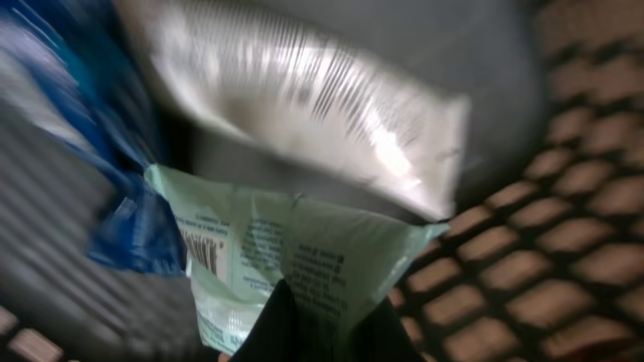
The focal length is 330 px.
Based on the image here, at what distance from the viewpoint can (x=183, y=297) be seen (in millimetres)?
232

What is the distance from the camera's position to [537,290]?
0.505 feet

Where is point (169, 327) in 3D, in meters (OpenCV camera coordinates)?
(-0.114, 0.107, 0.240)

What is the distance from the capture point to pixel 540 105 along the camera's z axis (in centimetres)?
20.5

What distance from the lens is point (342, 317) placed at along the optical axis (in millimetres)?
70

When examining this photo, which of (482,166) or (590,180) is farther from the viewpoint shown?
(482,166)

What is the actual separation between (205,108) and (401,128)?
99mm

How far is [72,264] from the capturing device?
212 millimetres

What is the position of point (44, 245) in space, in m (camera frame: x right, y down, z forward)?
(-0.176, 0.040, 0.204)

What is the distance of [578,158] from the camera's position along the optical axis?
0.184 metres

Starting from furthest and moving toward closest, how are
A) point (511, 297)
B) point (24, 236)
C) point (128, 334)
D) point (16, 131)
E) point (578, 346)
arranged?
point (128, 334)
point (24, 236)
point (16, 131)
point (511, 297)
point (578, 346)

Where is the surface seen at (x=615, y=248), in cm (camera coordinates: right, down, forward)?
(13.3, 3.1, 14.8)

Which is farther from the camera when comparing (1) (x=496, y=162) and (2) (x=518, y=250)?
(1) (x=496, y=162)

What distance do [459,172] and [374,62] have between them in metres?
0.094

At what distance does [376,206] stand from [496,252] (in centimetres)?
7.6

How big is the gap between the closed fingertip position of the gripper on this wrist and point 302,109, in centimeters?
9.9

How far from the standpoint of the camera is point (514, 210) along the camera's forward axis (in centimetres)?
19.3

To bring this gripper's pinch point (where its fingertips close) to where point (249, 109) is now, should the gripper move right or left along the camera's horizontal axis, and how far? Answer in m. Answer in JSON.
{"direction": "left", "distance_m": 0.036}

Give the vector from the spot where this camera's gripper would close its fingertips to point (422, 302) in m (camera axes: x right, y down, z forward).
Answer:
(0.056, 0.033, 0.086)

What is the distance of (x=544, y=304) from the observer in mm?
148

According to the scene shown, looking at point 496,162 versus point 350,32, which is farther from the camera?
point 496,162

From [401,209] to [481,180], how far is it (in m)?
0.057

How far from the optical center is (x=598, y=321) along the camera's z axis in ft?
0.439

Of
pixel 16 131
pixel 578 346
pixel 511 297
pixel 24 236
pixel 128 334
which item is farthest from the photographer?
pixel 128 334

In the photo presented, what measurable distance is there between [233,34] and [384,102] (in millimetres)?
79

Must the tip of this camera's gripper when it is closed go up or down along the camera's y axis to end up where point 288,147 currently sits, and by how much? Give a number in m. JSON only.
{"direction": "up", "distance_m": 0.052}

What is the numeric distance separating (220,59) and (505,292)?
175 mm
